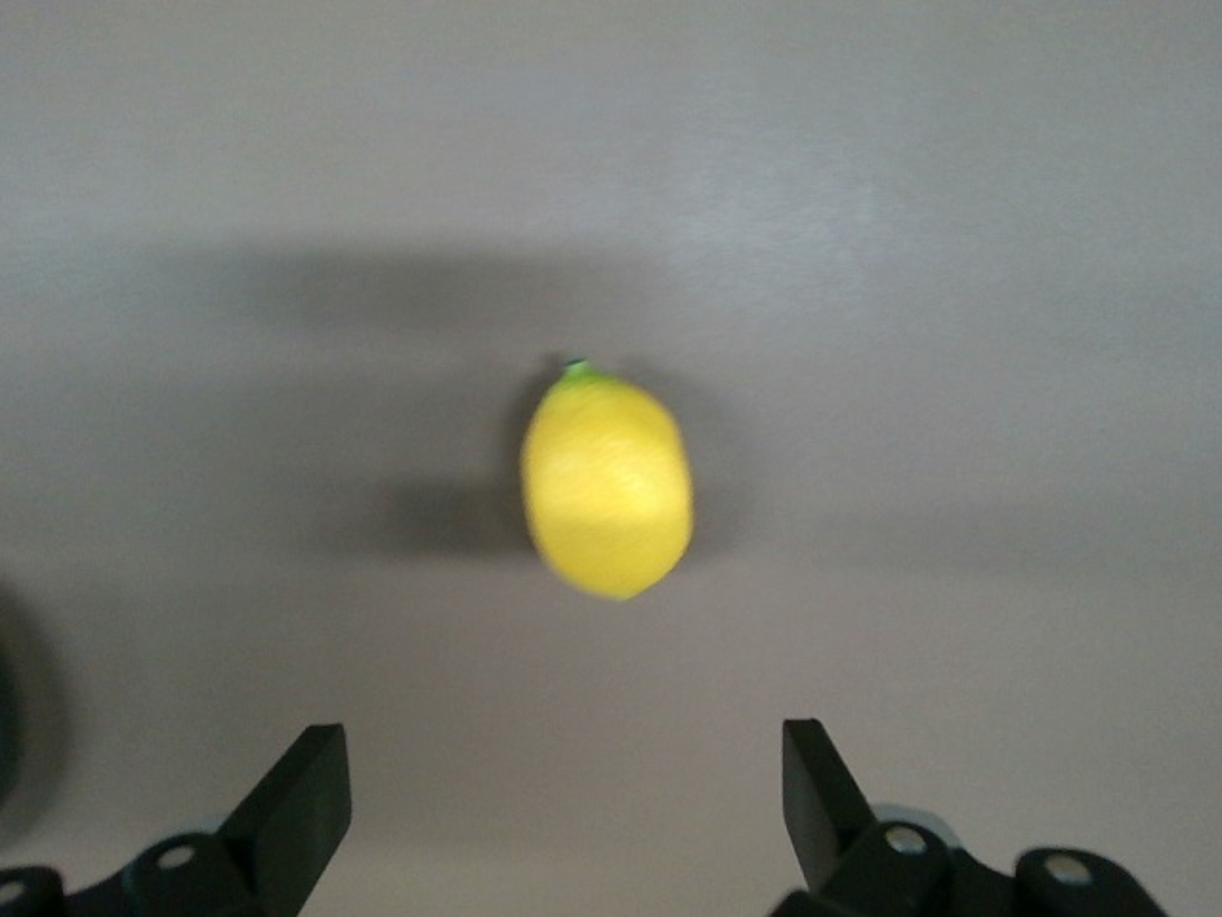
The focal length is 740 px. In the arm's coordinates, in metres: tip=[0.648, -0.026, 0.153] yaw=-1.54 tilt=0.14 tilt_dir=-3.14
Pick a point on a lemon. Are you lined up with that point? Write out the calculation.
Lemon: at (606, 482)
Going straight down, the gripper lands at: (584, 550)
Offset right in the image ≈ 0.008 m
Offset up in the image ≈ 0.027 m
Image right, in the arm's axes = (cos(yaw), sin(yaw)) = (cos(-1.54), sin(-1.54)) = (0.031, -1.000)
Image up, in the arm's axes = (-sin(yaw), cos(yaw)) = (1.000, 0.031)
Move = offset right × image right + offset up × image up = 0.008 × (0.031, -1.000) + 0.027 × (1.000, 0.031) = (0.027, -0.007) m
Target = tip + move = (0.648, -0.026) + (0.027, -0.007) = (0.675, -0.033) m
Length of the move = √(0.027² + (-0.007)²) = 0.028 m
Lined up (within 0.02 m)? 0.028 ≥ 0.02, so no
